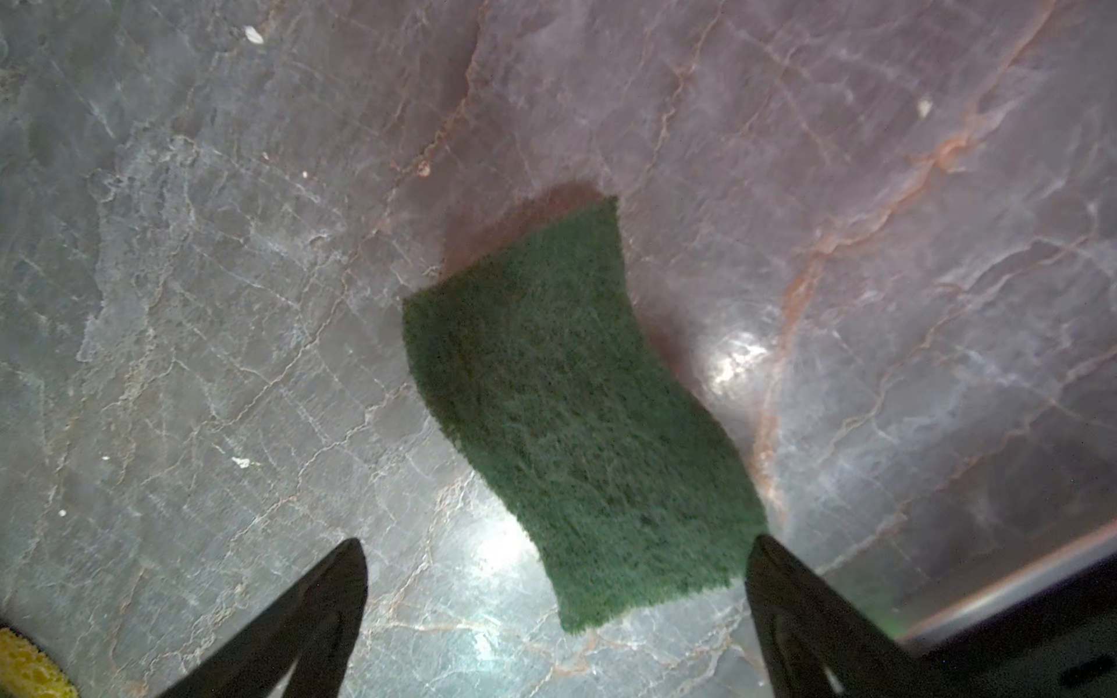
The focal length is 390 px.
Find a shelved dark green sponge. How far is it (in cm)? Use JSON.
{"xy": [603, 454], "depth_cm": 11.2}
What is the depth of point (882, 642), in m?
0.064
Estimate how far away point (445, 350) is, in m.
0.113
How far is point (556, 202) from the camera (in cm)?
12.1
